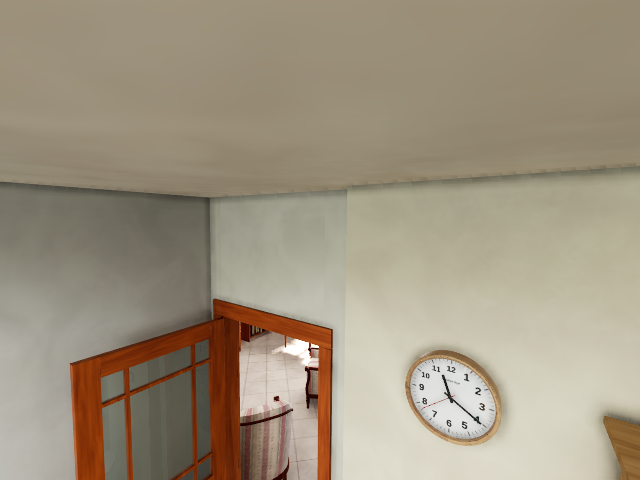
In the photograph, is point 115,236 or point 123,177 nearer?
point 123,177

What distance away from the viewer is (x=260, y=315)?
66.93 inches

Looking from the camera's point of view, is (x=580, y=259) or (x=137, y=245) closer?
(x=580, y=259)

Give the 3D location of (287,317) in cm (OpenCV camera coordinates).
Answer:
(-17.7, 42.3, 159.8)

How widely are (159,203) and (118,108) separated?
4.820ft

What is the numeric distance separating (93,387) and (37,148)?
3.975 feet

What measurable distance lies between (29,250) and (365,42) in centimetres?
164.8

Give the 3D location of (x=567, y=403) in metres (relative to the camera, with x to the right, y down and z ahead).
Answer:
(0.710, 0.469, 0.841)

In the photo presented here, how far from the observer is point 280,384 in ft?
15.156

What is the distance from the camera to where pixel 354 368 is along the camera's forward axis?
124.0cm

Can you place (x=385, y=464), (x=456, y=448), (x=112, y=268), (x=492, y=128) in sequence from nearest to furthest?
(x=492, y=128), (x=456, y=448), (x=385, y=464), (x=112, y=268)

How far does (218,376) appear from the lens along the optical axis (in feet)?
6.146

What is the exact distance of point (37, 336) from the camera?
128.6 cm

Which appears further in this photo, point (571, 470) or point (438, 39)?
point (571, 470)

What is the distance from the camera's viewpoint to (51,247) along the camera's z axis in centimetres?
131.1

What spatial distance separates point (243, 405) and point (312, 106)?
4.598m

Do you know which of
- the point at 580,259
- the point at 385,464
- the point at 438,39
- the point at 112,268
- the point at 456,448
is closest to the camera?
the point at 438,39

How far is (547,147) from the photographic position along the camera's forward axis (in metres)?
0.558

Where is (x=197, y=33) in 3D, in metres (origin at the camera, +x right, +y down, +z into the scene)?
(-0.094, -0.158, 0.224)

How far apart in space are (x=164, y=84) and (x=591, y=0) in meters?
0.359

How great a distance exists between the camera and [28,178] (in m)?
1.072

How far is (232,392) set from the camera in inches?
79.68

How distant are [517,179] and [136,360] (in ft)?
5.935
